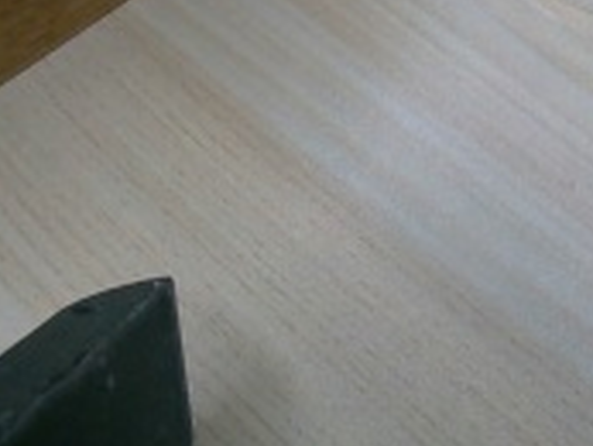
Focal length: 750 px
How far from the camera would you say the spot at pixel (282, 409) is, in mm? 101
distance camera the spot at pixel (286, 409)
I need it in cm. 10.1
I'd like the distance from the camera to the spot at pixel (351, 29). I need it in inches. 5.2
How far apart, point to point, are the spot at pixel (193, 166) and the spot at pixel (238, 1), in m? 0.035
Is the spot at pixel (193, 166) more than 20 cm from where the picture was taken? No.
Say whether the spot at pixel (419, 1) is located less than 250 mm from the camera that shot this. Yes.
